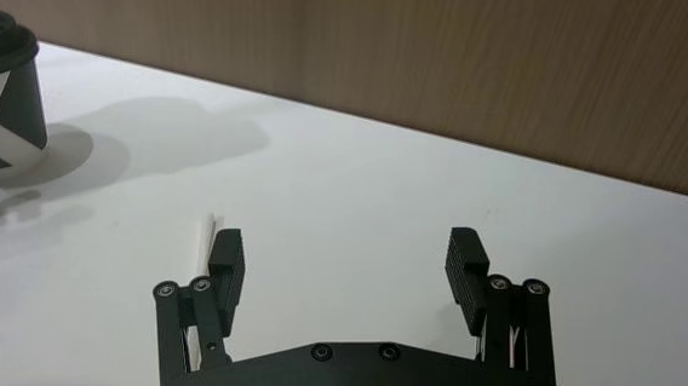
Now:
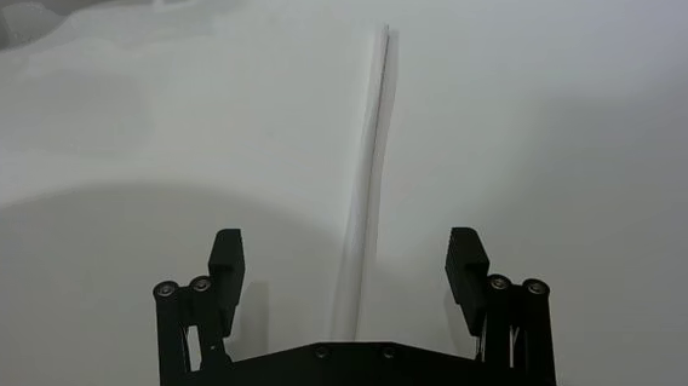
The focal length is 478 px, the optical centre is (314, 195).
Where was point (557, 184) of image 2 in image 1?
[358, 324]
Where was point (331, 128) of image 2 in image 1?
hidden
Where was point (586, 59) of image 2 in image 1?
[375, 217]
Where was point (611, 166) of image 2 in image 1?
[399, 301]
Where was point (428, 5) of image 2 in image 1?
[249, 192]
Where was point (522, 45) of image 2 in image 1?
[325, 213]
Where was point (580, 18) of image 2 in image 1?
[369, 185]
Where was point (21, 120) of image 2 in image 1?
out of view
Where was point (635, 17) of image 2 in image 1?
[409, 178]
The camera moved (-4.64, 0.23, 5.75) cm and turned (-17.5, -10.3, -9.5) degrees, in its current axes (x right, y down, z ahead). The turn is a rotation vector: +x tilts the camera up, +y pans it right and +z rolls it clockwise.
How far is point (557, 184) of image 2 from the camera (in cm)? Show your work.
Same point in image 1: (358, 324)
Lens distortion: small
With the camera's turn undone = (358, 324) rotated by (17.5, 10.3, 9.5) degrees = (434, 189)
Parallax in x = 434 - 557 = -123 px
Pixels from centre = 434 - 314 = 120 px
Depth = (focal length × move right - pixels from centre × move ahead) / parallax = (478 × (-4.64) - 120 × 5.75) / (-123) = (-2217.92 - 690) / (-123) = -2907.92 / (-123) = 23.6 cm
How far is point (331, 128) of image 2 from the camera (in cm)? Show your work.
Same point in image 1: hidden, so can't triangulate
Depth by eye ≈ 24.4 cm
